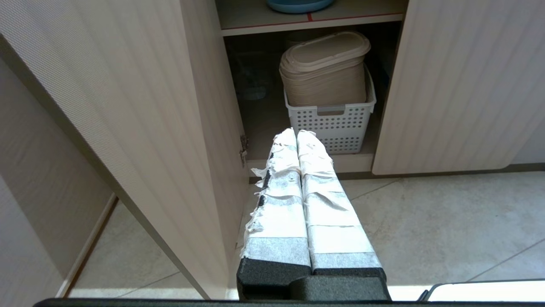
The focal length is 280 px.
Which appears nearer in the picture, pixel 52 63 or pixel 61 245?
pixel 52 63

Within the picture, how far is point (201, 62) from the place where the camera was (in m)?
0.514

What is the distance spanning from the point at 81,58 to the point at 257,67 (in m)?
1.052

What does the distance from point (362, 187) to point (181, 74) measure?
67.1 centimetres

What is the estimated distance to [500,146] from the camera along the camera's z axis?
0.773 meters

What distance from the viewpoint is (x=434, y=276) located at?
0.691 m

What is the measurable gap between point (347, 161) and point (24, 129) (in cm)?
85.1

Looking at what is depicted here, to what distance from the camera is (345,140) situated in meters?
0.865

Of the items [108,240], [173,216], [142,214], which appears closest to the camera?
[142,214]

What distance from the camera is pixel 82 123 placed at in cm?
25.1

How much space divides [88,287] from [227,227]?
45.0 centimetres

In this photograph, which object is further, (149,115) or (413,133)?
(413,133)

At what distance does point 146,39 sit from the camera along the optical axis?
342 millimetres

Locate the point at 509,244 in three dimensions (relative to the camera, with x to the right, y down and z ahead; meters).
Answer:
(0.621, 0.227, 0.722)

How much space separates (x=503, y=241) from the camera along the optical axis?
0.727 m

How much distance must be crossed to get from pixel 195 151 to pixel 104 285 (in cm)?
56.2

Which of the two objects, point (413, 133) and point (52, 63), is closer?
point (52, 63)

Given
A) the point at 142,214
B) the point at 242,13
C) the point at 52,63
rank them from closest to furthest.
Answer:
1. the point at 52,63
2. the point at 142,214
3. the point at 242,13

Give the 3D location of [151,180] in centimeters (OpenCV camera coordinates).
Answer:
(-15.9, 3.0, 36.1)

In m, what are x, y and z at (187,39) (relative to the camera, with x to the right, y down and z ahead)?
(-0.141, -0.193, 0.450)

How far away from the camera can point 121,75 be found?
0.987 ft

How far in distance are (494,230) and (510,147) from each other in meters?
0.236

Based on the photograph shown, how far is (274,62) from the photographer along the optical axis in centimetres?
126.5
